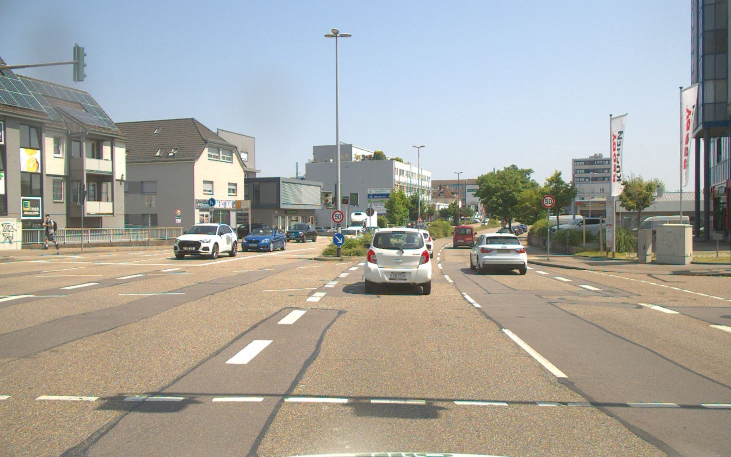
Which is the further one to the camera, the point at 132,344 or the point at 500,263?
the point at 500,263

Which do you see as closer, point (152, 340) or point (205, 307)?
point (152, 340)

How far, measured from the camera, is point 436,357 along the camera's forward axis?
7.41 meters

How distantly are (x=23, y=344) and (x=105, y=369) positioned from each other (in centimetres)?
224

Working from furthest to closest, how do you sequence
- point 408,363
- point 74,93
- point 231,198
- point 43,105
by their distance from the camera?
point 231,198 > point 74,93 > point 43,105 > point 408,363

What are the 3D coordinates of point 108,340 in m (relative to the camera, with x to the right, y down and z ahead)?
(-3.59, 1.50, 8.39)

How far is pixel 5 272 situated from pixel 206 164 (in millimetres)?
44702

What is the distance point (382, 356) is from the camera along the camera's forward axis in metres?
7.42

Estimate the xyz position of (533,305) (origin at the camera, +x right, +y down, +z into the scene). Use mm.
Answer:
(3366, 1588, 12723)

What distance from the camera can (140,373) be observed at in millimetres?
6448

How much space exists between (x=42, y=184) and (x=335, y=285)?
107ft

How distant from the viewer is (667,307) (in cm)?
1234

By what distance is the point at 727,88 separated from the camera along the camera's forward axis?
39.4 metres

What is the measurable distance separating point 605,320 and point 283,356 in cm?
613

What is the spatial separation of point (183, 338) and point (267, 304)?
3.88 metres

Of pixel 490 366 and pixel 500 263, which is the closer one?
pixel 490 366

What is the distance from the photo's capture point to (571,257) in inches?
1193

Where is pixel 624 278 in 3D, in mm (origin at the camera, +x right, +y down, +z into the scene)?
(7894, 1616, 19198)

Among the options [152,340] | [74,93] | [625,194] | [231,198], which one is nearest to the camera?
[152,340]

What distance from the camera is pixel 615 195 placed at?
98.6ft

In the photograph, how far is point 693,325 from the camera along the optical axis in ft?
33.6

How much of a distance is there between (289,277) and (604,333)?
1109cm

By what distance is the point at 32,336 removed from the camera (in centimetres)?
848
